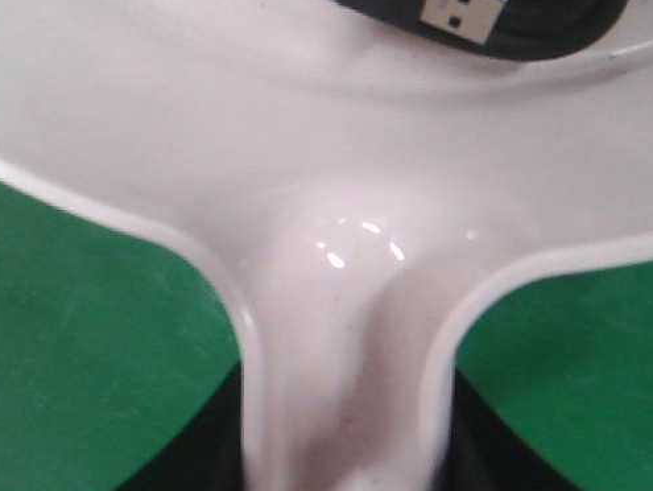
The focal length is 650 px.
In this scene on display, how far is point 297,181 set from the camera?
0.13 meters

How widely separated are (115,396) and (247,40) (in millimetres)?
140

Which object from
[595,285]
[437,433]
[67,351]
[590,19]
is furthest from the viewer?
[67,351]

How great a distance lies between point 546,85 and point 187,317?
0.13 meters

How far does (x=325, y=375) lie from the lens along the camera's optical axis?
0.11m

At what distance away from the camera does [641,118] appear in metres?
0.12

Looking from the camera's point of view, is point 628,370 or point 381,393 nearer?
point 381,393

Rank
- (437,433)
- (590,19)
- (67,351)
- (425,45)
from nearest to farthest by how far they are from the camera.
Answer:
1. (437,433)
2. (590,19)
3. (425,45)
4. (67,351)

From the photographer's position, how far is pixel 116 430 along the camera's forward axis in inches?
9.26

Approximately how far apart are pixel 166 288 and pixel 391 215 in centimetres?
10.2

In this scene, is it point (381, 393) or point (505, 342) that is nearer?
point (381, 393)

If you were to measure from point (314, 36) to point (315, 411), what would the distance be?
0.08m

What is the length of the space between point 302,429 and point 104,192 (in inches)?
2.37

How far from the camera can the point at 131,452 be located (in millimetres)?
238

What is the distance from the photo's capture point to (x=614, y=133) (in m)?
0.13

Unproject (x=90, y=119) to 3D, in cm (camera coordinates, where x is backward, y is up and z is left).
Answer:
(-12.9, 2.5, 4.6)

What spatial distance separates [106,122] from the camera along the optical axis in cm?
13.0

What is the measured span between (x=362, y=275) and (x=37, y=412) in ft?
0.58

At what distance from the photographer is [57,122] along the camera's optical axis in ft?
0.42

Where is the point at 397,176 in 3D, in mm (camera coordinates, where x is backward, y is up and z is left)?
(-130, 14, -14)

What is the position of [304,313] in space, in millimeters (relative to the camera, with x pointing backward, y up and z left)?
(-111, -12, 4)

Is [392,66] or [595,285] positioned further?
[595,285]

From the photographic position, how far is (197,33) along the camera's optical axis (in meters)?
0.14
